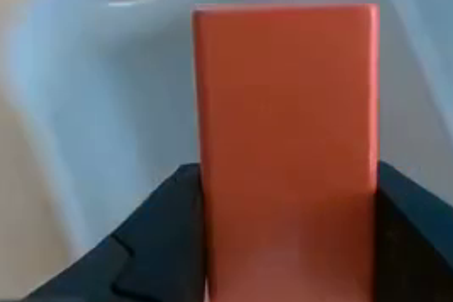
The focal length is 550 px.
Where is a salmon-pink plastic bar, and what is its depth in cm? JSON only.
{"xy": [287, 168], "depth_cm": 8.8}
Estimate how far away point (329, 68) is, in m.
0.084
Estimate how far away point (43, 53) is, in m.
0.192
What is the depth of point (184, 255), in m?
0.080
